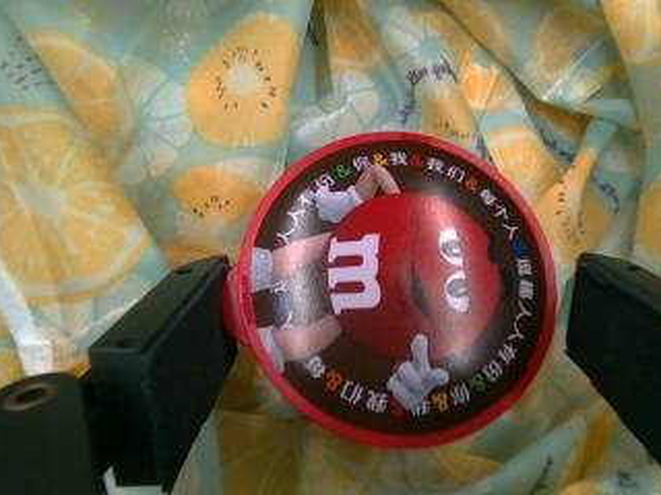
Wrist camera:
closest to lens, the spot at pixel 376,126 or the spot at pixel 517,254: the spot at pixel 517,254
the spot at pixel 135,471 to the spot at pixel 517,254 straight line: 8.0 cm
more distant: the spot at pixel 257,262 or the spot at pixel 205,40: the spot at pixel 205,40
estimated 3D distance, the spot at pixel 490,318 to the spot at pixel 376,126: 9.6 cm
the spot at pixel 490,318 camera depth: 9.1 cm
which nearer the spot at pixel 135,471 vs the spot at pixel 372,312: the spot at pixel 135,471
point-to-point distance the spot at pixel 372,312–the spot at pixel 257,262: 2.6 cm
